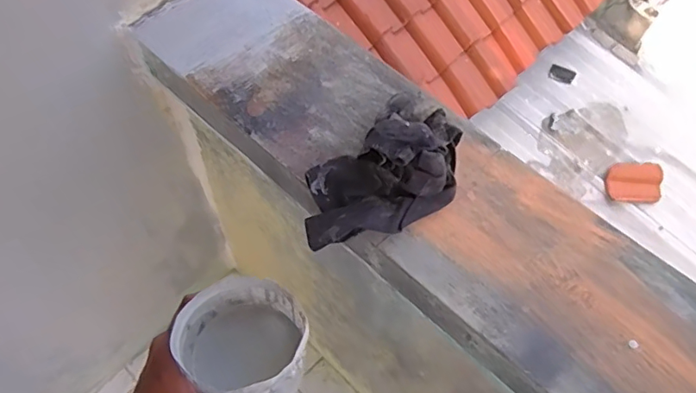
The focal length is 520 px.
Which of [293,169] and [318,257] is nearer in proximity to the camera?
[293,169]

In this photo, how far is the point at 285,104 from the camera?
0.714 metres

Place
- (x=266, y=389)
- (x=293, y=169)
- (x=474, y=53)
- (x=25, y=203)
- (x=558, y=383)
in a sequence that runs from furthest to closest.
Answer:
1. (x=474, y=53)
2. (x=25, y=203)
3. (x=293, y=169)
4. (x=558, y=383)
5. (x=266, y=389)

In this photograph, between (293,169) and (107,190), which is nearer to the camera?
(293,169)

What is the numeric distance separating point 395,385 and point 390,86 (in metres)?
0.709

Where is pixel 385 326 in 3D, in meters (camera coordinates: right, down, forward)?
(0.068, 0.236, 0.932)

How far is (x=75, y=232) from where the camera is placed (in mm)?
1110

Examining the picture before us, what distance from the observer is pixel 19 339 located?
1137mm

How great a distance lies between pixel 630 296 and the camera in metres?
0.599

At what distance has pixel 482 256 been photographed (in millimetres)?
616

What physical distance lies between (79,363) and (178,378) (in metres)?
1.016

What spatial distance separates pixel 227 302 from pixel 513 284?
1.122 ft

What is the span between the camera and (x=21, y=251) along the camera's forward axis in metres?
1.071

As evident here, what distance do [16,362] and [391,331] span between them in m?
0.873

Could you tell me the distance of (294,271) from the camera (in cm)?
105.5

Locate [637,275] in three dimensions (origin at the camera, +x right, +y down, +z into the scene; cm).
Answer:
(34.0, 9.4, 62.1)

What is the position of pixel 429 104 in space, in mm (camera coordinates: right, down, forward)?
(101, -112, 665)

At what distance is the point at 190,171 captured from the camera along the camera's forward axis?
1.106 m

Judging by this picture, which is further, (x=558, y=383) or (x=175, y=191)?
(x=175, y=191)

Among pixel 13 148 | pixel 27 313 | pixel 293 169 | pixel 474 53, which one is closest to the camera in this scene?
pixel 293 169

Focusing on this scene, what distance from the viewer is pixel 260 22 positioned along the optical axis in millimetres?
781

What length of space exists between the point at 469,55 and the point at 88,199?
1.962 metres

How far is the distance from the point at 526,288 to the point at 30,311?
3.525 feet
